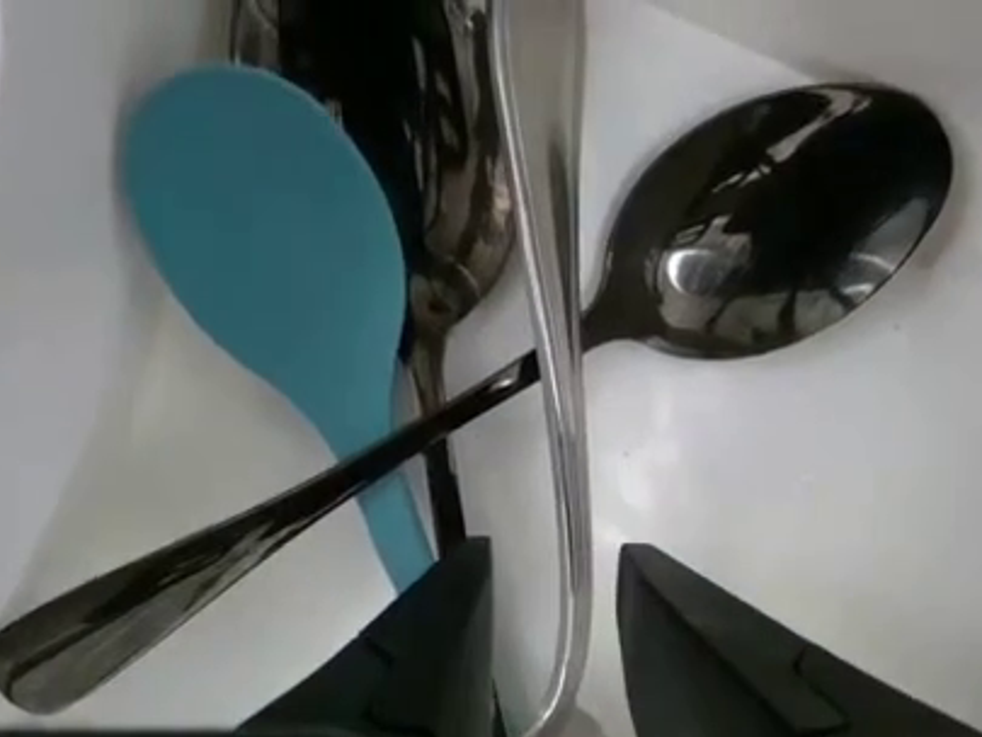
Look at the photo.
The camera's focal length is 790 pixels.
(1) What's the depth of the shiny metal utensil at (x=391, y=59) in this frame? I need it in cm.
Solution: 11.9 centimetres
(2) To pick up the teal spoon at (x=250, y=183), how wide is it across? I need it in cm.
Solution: 3.5 centimetres
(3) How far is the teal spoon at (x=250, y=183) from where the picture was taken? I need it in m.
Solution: 0.111 metres
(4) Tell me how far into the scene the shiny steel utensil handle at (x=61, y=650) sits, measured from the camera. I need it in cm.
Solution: 12.5 centimetres
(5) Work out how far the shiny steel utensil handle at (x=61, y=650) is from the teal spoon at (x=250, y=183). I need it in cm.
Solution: 7.9 centimetres
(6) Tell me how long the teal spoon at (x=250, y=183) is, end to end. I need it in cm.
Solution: 5.7 centimetres
